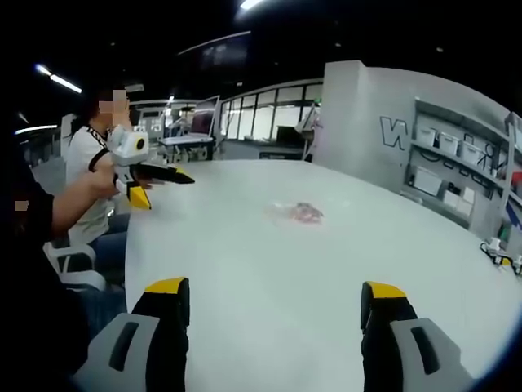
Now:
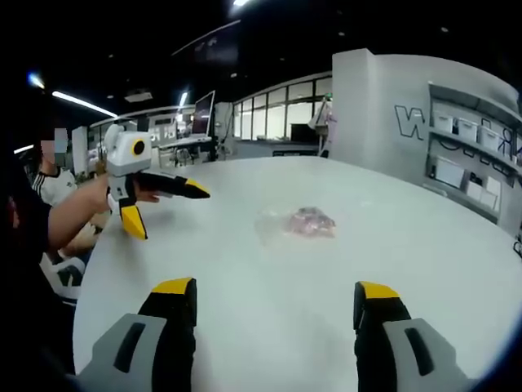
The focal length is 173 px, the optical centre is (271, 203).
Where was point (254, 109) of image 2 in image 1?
[242, 108]
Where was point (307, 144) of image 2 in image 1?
[293, 147]
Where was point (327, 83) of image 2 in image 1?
[317, 89]
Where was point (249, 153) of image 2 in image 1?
[237, 153]
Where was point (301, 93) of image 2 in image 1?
[290, 96]
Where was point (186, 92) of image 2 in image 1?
[176, 87]
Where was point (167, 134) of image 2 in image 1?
[153, 127]
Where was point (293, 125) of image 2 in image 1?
[279, 127]
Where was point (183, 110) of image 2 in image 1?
[172, 105]
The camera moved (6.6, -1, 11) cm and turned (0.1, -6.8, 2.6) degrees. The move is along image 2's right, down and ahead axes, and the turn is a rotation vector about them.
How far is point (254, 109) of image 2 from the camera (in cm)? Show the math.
Match in image 1: (242, 108)
Lens distortion: too large to triangulate
Depth ≈ 490.9 cm
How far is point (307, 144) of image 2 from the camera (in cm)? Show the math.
Match in image 1: (293, 147)
Lens distortion: small
With the camera's turn undone = (293, 147) rotated by (-0.1, 6.8, -2.6) degrees = (312, 145)
Disparity in x = 312 - 307 = 5 px, too small to triangulate
Depth ≈ 289.8 cm
